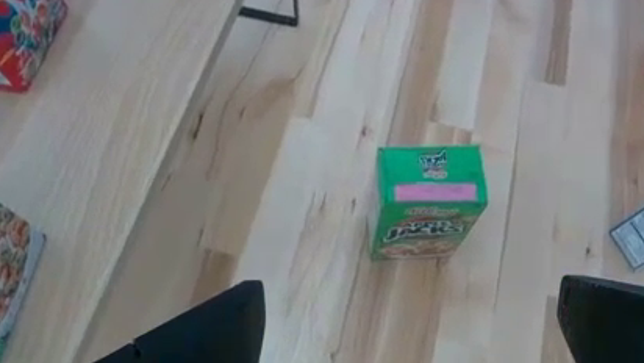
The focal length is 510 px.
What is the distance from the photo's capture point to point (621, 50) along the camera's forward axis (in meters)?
0.54

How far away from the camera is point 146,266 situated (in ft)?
1.42

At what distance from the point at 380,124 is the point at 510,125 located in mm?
130

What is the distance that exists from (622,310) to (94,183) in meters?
0.29

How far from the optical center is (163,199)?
46.2cm

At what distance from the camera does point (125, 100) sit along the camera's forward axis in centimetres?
32.8

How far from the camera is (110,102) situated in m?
0.33

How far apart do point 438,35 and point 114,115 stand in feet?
1.17

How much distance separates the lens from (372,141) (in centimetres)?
48.8

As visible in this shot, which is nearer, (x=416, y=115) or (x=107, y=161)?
(x=107, y=161)

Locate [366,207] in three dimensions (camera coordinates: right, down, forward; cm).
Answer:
(4.1, 2.4, 45.6)

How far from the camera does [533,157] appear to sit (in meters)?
0.48

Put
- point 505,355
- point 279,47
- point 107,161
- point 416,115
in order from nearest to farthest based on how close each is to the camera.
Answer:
point 107,161 < point 505,355 < point 416,115 < point 279,47

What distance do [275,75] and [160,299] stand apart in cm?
24.3

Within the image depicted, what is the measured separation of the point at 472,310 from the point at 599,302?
0.35 m

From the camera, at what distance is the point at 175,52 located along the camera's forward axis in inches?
13.61

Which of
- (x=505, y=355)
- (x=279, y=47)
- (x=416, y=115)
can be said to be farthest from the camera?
(x=279, y=47)

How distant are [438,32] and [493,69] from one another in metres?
0.07

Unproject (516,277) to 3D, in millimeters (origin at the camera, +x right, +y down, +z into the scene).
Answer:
(170, 84, 425)

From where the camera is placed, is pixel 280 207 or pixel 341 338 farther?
pixel 280 207

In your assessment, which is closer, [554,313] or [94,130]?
[94,130]

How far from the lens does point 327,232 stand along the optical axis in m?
0.45

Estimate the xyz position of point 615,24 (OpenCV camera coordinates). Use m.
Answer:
(0.333, -0.179, 0.557)
